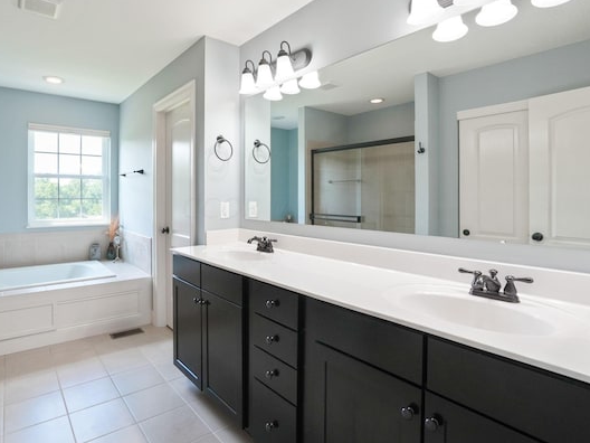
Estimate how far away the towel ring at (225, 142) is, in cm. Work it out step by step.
Edges: (222, 135), (222, 161)
Physical span ≈ 19.9 cm
Apparent span = 161 − 135 = 26 px
Focal length ≈ 340 px
Depth = focal length × physical span ÷ apparent span = 340 × 19.9 ÷ 26 = 260.2 cm
